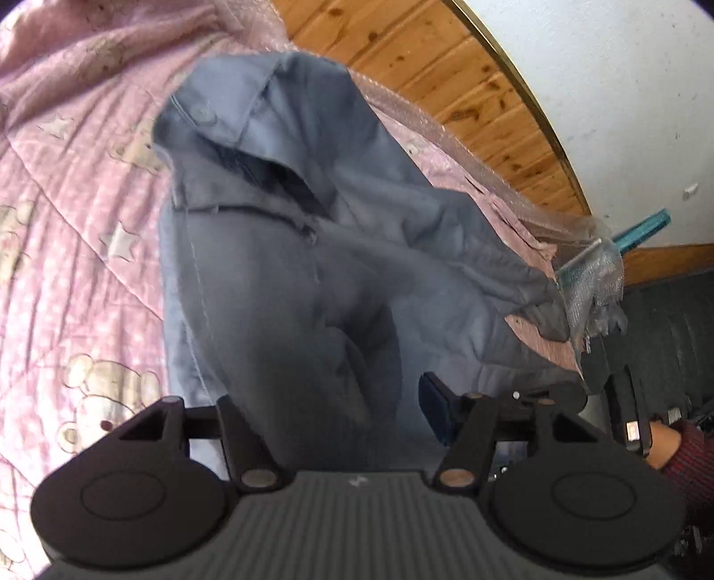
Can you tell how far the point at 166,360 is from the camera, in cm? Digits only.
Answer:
16.5
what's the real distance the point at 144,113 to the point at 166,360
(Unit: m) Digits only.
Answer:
0.204
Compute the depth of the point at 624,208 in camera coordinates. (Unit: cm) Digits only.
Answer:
88.4
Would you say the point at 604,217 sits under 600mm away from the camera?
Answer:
No.
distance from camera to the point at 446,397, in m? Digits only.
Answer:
0.114
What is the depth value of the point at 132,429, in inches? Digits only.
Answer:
2.9
